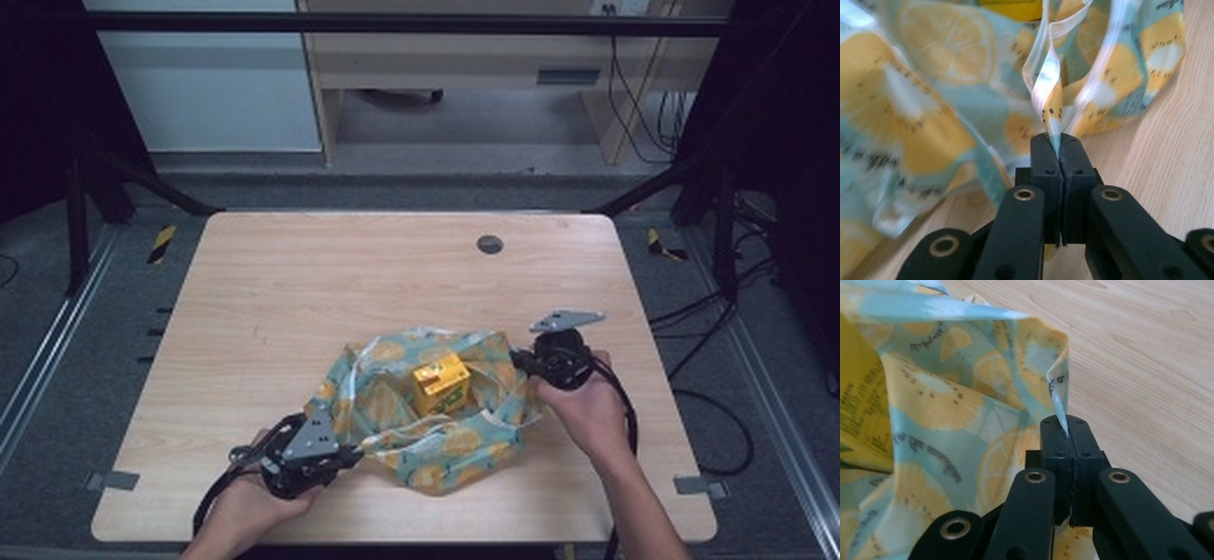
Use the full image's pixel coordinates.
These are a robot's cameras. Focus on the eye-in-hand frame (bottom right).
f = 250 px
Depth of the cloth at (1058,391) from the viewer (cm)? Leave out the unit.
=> 12.1
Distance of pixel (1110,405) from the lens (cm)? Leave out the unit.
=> 18.0
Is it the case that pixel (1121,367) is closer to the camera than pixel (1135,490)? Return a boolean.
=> false
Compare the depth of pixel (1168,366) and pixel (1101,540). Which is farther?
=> pixel (1168,366)
